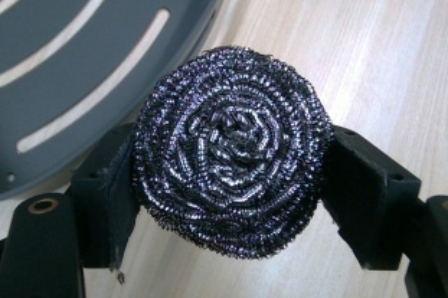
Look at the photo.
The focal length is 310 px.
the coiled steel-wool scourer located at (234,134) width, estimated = 5.3 centimetres
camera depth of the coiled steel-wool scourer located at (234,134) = 8.1 centimetres
